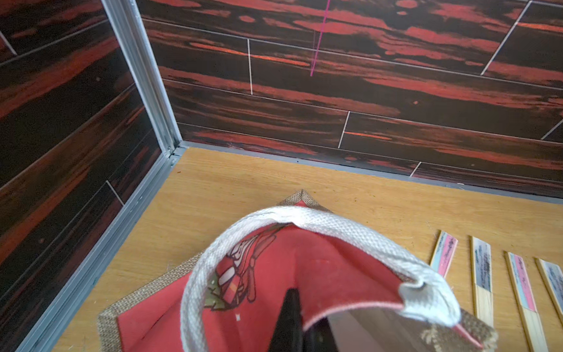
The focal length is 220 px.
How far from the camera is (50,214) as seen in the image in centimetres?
38.1

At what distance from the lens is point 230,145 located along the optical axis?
614mm

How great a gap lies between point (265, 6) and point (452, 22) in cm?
31.3

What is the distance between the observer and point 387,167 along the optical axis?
57.4 centimetres

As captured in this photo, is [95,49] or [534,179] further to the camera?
[534,179]

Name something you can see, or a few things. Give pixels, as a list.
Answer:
- white rope handle (316, 224)
- red side panel (316, 275)

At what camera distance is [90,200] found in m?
0.447

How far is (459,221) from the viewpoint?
0.483 meters

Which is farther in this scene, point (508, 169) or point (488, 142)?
point (508, 169)

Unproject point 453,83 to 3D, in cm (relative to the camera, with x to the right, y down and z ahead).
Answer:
(33.9, -17.1, 40.4)

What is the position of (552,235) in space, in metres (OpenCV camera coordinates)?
(0.642, 0.131, 0.466)

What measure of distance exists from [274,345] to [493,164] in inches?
28.09

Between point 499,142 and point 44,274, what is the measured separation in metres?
0.927

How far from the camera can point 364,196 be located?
0.516 meters

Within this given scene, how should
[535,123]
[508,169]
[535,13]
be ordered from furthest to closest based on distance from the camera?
[508,169] → [535,123] → [535,13]

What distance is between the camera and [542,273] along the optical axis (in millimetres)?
406

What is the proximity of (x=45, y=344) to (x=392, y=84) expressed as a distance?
700 mm

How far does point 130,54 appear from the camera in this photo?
18.06 inches
